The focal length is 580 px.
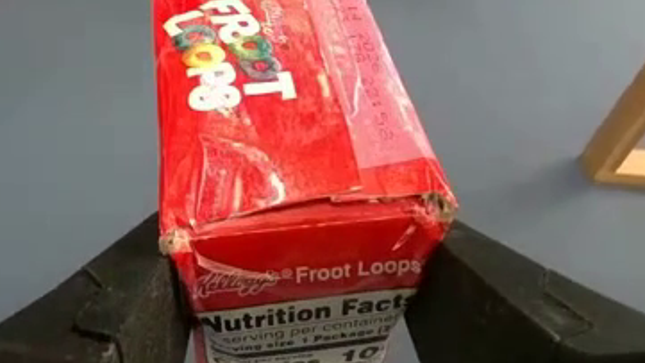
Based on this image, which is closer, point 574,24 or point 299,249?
point 299,249

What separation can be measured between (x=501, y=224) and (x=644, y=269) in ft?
0.229

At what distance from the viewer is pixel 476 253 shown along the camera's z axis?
0.084 metres

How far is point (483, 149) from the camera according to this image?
346mm

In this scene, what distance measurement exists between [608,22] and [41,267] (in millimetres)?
436

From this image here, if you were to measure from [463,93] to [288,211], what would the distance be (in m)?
0.322

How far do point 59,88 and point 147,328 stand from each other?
0.297 m

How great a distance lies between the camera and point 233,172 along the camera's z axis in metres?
0.077

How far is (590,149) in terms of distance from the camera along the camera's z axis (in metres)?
0.343

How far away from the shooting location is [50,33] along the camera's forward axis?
13.98 inches

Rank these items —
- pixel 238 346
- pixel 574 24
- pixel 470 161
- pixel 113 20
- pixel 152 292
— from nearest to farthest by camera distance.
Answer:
1. pixel 152 292
2. pixel 238 346
3. pixel 470 161
4. pixel 113 20
5. pixel 574 24

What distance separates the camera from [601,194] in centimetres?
33.7

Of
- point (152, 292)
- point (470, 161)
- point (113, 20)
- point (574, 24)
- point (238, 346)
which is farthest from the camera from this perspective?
point (574, 24)

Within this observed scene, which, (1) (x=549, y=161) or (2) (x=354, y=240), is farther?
(1) (x=549, y=161)

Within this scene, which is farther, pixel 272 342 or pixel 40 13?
pixel 40 13

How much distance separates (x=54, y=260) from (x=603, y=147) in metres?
0.290

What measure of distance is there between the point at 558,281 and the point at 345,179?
0.029 m

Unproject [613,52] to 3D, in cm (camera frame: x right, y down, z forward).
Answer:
(20.8, -9.4, 43.4)

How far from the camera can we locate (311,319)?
93mm

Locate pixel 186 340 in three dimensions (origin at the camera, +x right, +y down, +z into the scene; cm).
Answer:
(-2.2, 2.5, 9.3)

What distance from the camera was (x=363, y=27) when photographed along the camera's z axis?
0.097 metres

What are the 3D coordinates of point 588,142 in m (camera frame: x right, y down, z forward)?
(0.158, -0.025, 0.366)

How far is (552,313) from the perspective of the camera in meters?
0.068
